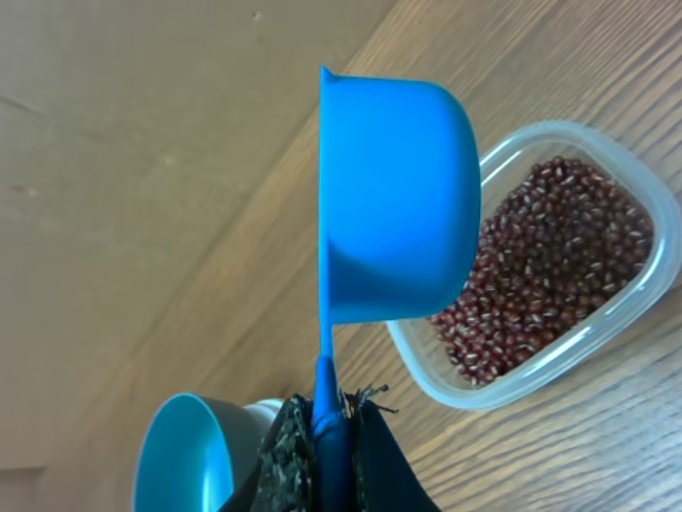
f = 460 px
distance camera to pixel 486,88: 36 centimeters
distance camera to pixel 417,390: 35 centimeters
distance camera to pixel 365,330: 40 centimeters
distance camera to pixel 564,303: 24 centimeters
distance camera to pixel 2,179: 48 centimeters
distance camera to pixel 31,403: 77 centimeters
